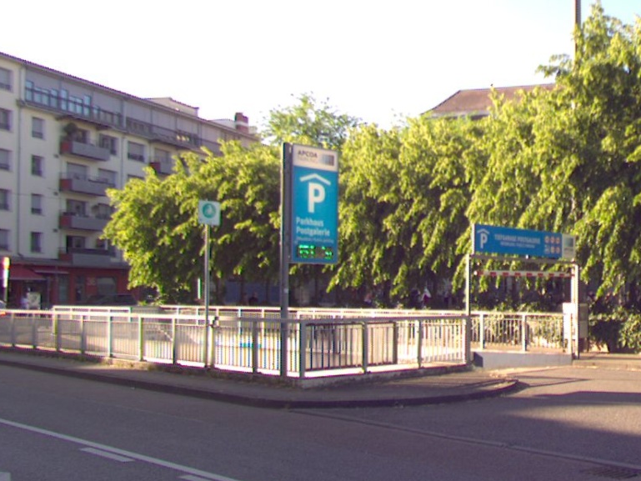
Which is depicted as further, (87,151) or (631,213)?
(87,151)

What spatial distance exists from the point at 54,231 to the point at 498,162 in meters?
52.8

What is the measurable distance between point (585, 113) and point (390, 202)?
933cm

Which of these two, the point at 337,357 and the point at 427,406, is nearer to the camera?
the point at 427,406

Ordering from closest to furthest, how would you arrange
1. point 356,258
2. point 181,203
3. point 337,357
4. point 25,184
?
point 337,357 → point 356,258 → point 181,203 → point 25,184

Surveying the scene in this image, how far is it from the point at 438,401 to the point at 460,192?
14.7 metres

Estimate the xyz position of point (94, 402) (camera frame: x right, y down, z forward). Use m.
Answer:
(-3.31, 2.41, 13.54)

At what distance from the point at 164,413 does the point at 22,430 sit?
1928mm

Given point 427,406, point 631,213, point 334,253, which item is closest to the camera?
point 427,406

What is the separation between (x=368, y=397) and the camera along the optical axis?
40.7ft

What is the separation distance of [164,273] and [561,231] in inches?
823

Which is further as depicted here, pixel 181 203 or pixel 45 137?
pixel 45 137

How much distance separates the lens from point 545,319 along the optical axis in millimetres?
22677

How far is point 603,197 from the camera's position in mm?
17636

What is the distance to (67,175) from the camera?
7168 cm

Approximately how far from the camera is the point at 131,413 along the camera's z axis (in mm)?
12125

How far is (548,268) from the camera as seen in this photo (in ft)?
70.4

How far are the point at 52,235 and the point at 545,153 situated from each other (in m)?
56.0

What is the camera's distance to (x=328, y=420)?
11.2 meters

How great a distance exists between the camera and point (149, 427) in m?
10.6

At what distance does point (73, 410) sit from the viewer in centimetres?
1254

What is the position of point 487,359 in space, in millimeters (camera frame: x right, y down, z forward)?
(4188, 2917, 20509)

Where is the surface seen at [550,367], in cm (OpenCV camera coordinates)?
(541, 290, 1895)
